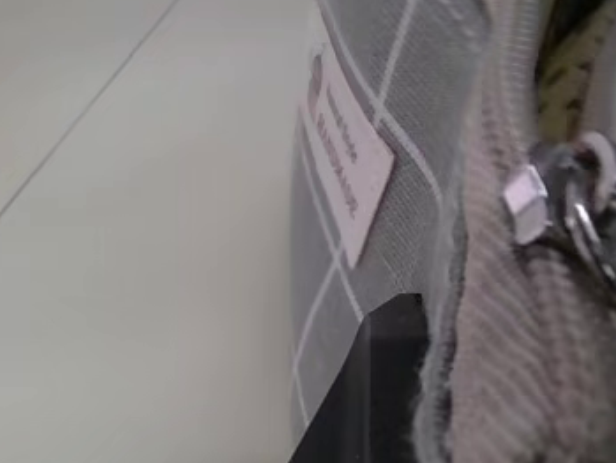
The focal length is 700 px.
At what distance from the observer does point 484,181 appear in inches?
2.58

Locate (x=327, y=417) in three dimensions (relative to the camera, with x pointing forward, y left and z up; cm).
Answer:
(7.0, -0.2, -1.9)

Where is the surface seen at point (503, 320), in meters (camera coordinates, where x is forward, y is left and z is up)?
(0.058, -0.017, -0.008)

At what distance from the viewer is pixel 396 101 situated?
10.6cm

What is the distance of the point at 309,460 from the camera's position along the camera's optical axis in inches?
2.65

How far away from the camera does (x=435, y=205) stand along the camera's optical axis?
3.67 inches

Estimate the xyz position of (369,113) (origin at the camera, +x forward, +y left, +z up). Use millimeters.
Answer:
(115, -10, 19)

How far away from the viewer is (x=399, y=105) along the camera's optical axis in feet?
0.34

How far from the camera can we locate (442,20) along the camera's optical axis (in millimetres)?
95

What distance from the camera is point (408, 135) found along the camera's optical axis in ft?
0.34

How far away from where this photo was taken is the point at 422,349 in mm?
68

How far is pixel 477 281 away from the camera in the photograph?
6.2 cm
